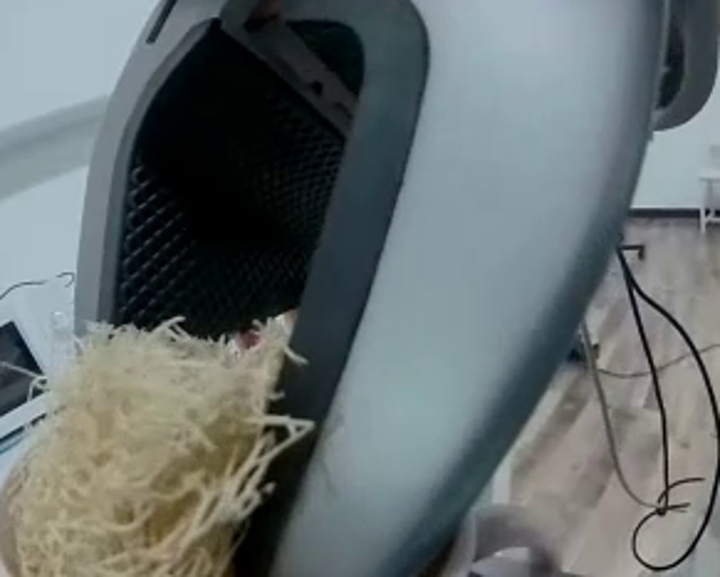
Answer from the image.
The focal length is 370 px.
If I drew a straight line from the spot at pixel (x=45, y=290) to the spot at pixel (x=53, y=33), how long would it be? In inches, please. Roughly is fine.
35 inches
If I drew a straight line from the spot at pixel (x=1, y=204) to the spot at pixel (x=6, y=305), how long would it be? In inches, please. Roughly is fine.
23 inches
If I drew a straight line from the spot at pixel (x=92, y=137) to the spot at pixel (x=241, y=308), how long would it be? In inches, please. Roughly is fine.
51 inches
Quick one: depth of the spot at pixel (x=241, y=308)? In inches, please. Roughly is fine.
4 inches
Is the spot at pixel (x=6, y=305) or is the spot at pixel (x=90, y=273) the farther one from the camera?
the spot at pixel (x=6, y=305)
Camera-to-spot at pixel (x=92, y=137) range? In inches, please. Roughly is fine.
39 inches
